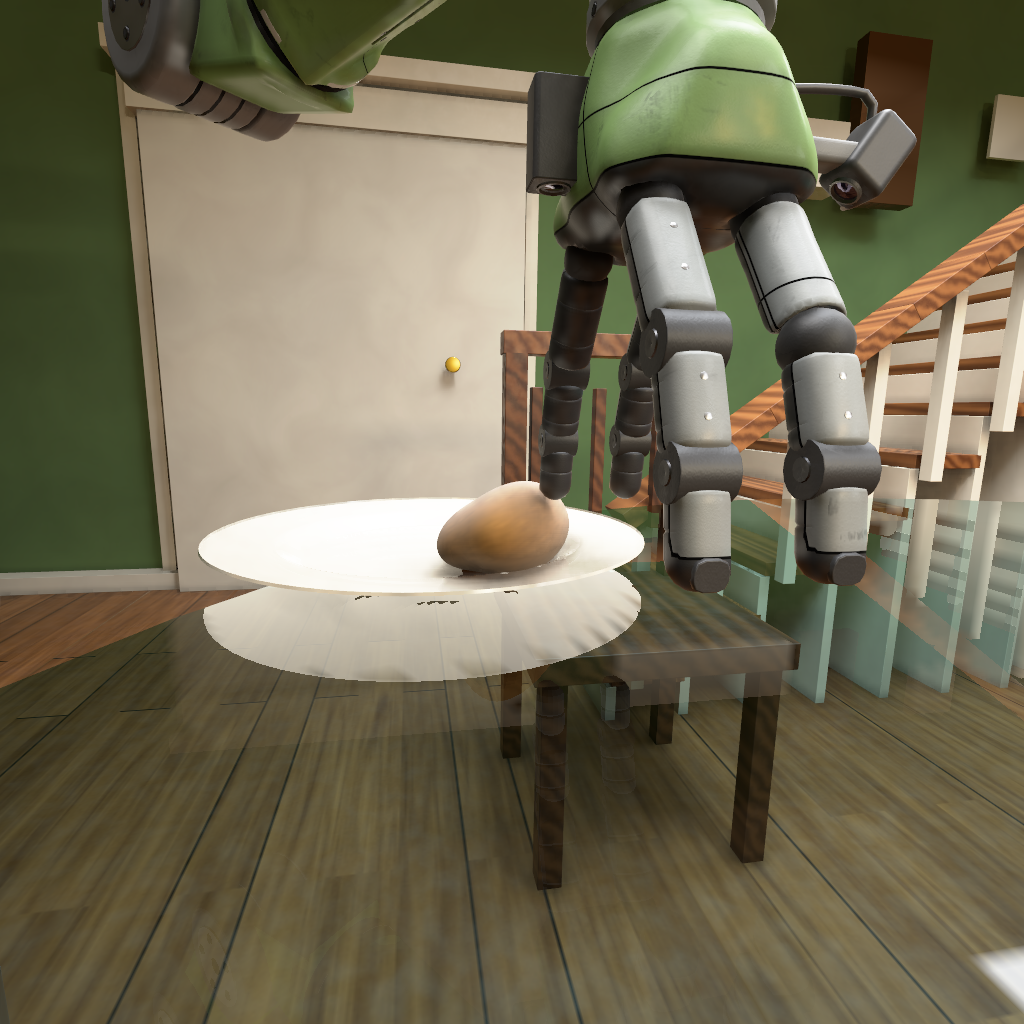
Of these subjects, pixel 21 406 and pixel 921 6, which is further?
pixel 921 6

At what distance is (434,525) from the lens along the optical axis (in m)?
0.439

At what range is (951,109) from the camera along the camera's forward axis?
3073mm

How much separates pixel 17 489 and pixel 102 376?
65.3 cm

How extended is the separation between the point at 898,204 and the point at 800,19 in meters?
1.038

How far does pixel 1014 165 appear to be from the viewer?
3.191 meters

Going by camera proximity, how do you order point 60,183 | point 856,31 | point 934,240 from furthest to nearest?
point 934,240
point 856,31
point 60,183

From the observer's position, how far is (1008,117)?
9.872 feet

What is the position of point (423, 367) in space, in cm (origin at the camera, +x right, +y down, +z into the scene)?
(-41.1, -67.2, 266.7)

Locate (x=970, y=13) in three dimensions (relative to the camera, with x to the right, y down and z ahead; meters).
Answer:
(2.398, -2.607, 3.000)

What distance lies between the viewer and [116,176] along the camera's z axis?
2.484m

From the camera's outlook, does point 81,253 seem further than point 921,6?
No

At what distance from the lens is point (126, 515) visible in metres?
2.726

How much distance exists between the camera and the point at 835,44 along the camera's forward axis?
114.54 inches

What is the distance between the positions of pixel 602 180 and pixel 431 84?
9.368 feet

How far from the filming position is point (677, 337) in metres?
0.139

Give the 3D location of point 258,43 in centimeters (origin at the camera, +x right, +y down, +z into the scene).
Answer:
(-12.5, -23.2, 28.4)

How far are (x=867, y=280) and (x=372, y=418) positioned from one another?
2784 mm

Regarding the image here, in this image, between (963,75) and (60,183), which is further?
(963,75)

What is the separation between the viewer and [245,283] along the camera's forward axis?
2480 mm

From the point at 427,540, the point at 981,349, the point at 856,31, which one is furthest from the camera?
the point at 856,31

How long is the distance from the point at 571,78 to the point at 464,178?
2.743 meters

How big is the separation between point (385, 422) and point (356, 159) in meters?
1.122
